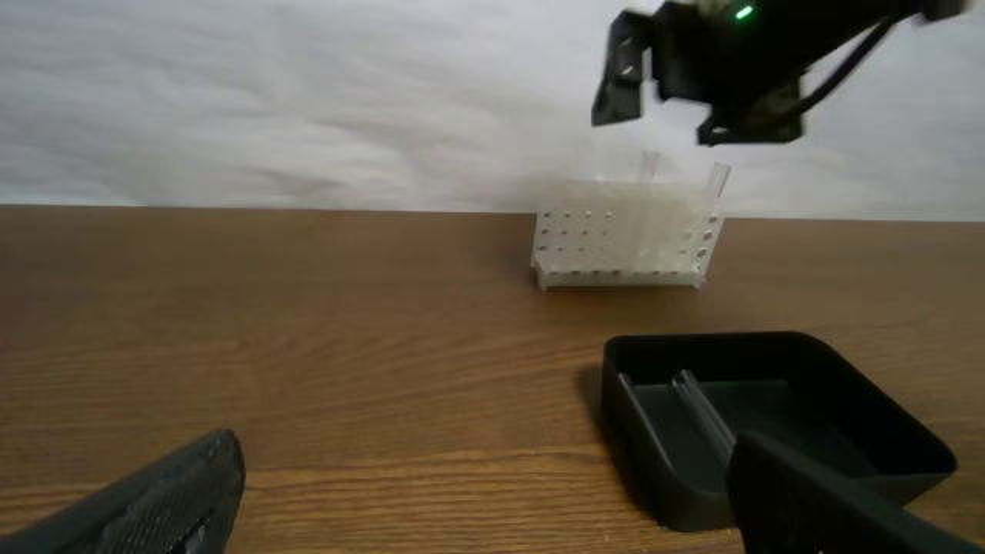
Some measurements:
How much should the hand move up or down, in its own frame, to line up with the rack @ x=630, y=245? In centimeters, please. Move 11.4 cm down.
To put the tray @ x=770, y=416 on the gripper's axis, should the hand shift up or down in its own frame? You'd move down.
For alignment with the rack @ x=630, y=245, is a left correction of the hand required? No.
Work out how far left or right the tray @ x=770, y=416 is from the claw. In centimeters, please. Something like 20.5 cm to the right.
